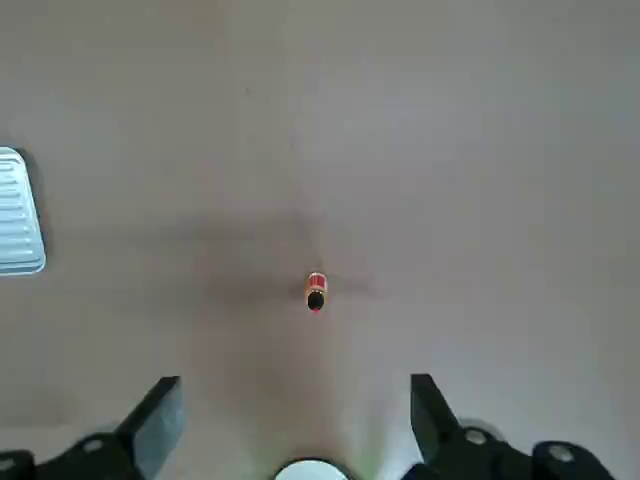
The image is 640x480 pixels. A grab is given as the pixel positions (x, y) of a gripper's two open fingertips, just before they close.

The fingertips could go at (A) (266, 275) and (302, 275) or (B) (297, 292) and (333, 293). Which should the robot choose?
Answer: B

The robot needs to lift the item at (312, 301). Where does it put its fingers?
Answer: [[298, 291], [332, 294]]

